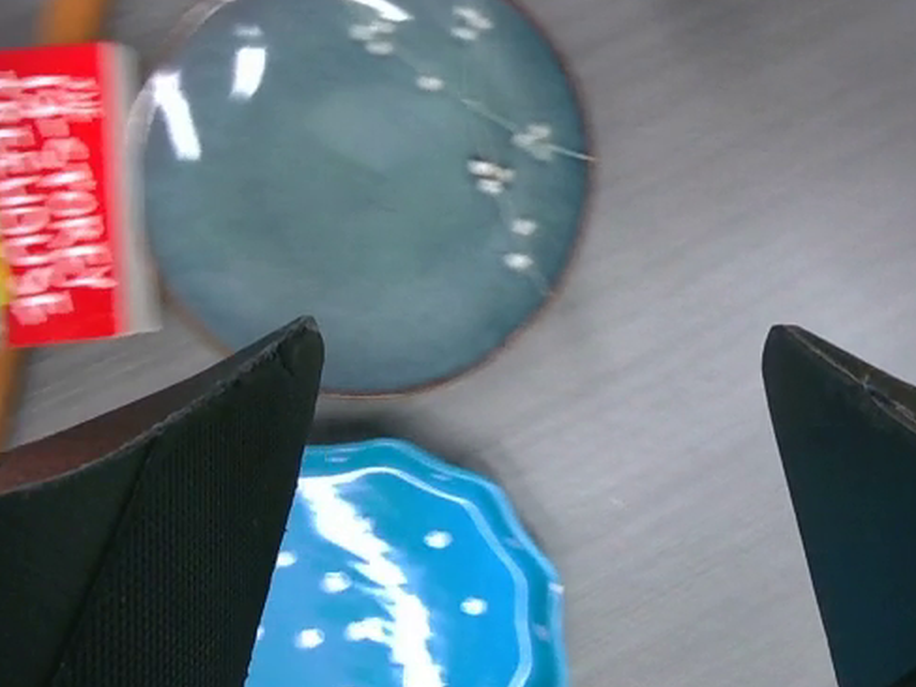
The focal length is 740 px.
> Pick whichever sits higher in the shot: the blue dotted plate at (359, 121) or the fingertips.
The blue dotted plate at (359, 121) is higher in the shot.
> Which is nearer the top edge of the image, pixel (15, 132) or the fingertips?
Pixel (15, 132) is nearer the top of the image than the fingertips.
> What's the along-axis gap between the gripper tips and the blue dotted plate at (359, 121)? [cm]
The blue dotted plate at (359, 121): 19.6 cm.
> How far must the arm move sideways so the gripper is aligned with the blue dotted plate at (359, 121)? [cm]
Roughly 9.6 cm to the left.
